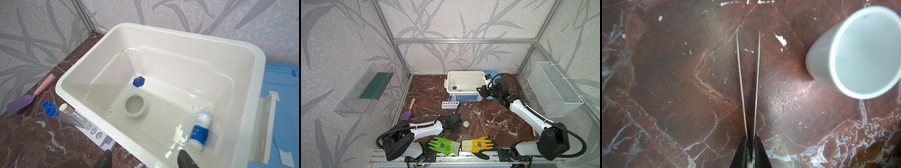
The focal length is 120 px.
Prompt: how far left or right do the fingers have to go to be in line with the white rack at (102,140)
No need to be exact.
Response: The side offset from the fingertips to the white rack at (102,140) works out to 10 cm left.

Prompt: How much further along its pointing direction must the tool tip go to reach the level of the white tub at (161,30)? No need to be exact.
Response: Counting only the direction the gripper points, the white tub at (161,30) is ahead of the jaw tips by 24 cm.

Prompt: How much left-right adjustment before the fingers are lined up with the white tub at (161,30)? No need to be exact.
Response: The sideways correction needed to align the end effector with the white tub at (161,30) is 5 cm right.

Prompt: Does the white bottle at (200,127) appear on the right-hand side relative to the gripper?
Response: Yep.

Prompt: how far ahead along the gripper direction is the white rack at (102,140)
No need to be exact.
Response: The remaining forward travel before the fingers are even with the white rack at (102,140) is 15 cm.

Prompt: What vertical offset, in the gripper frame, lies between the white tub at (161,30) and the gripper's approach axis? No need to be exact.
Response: Seen from the wrist camera, the white tub at (161,30) sits off the gripper axis vertically, at 7 cm up.

